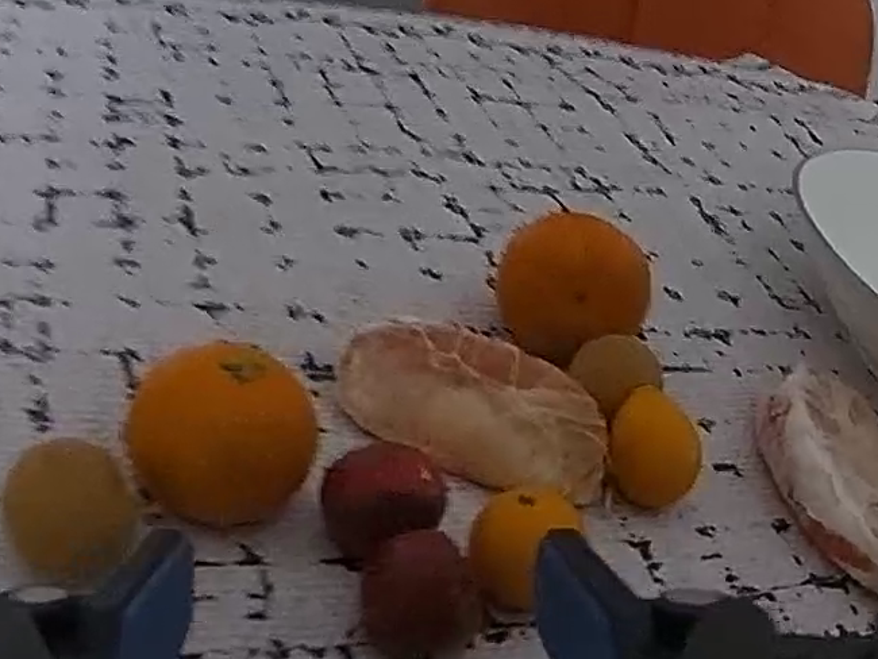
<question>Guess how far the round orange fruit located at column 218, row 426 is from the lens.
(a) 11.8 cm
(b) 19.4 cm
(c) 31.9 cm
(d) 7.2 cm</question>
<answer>(b) 19.4 cm</answer>
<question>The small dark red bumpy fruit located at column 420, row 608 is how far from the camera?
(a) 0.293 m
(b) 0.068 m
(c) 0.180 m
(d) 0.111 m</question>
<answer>(c) 0.180 m</answer>
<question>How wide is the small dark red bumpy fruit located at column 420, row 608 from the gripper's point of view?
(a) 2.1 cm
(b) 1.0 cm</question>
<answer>(a) 2.1 cm</answer>
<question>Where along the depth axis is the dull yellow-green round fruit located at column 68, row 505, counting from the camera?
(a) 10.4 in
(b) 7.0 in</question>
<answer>(b) 7.0 in</answer>
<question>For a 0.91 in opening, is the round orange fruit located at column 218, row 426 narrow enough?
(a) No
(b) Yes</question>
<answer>(a) No</answer>
